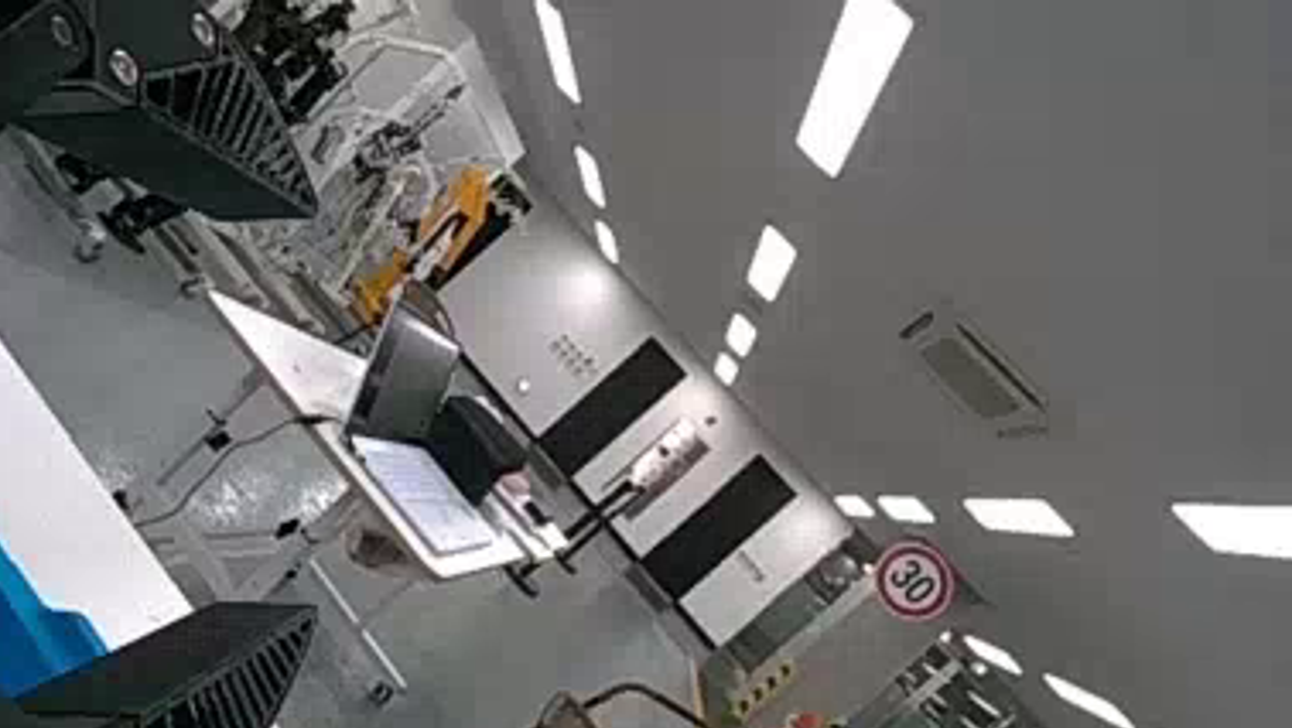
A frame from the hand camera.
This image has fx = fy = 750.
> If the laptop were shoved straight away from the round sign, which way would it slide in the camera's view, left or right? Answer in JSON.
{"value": "left"}
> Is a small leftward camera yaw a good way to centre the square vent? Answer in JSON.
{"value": "no"}
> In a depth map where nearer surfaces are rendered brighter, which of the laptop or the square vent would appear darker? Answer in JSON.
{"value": "the square vent"}
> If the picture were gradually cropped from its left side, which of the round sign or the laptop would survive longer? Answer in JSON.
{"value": "the round sign"}
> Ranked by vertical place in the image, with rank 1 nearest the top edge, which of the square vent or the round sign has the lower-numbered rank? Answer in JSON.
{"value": "the square vent"}
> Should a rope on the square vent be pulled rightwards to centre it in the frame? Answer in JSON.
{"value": "no"}
